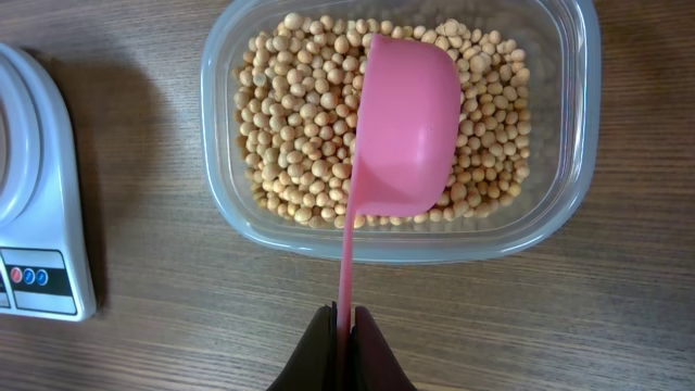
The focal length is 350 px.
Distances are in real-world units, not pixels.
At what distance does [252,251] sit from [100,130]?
15.3 cm

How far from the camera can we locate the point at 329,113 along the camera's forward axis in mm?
158

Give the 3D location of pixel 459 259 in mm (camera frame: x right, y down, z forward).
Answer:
(46, 25, 140)

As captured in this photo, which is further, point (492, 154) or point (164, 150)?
point (164, 150)

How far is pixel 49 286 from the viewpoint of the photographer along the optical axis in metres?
0.274

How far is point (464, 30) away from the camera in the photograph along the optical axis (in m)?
0.156

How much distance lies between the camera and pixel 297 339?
24.2cm

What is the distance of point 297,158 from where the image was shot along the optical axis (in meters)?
0.157

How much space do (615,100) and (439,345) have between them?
16.8cm

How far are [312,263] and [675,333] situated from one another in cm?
20.4

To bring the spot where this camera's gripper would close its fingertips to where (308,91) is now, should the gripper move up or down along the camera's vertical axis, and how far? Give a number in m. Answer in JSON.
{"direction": "up", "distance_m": 0.081}

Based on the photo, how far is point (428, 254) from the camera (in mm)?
144

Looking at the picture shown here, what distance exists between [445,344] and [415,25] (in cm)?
18.2

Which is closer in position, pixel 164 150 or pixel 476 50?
pixel 476 50

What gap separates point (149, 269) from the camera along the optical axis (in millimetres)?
269

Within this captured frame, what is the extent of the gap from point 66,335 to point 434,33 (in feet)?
1.205

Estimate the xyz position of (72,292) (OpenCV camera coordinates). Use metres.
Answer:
(-0.209, 0.075, 0.268)

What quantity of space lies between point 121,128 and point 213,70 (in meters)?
0.150

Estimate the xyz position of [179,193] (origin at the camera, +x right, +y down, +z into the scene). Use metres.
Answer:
(-0.119, -0.001, 0.255)

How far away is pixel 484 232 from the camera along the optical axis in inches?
5.56

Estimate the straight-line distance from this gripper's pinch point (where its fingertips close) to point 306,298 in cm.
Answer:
14.9

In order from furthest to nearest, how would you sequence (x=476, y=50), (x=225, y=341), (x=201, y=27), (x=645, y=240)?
(x=225, y=341)
(x=201, y=27)
(x=645, y=240)
(x=476, y=50)

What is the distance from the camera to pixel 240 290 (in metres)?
0.250

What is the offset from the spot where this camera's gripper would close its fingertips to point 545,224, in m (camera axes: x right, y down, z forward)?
(0.075, -0.024, 0.034)

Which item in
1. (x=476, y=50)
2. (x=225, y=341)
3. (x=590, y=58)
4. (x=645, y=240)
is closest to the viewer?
(x=590, y=58)

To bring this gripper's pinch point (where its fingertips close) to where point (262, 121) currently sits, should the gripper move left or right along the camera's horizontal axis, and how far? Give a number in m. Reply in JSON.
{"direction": "left", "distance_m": 0.037}

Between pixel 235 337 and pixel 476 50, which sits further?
pixel 235 337
